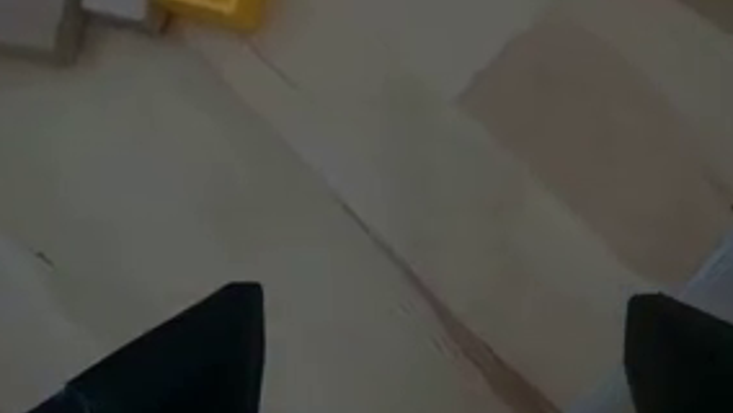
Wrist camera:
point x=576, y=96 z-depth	0.258m.
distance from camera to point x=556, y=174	0.256m.
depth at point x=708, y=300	0.242m.
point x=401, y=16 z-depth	0.273m.
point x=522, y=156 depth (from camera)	0.258m.
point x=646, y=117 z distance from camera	0.252m.
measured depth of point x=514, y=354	0.251m.
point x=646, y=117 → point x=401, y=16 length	0.084m.
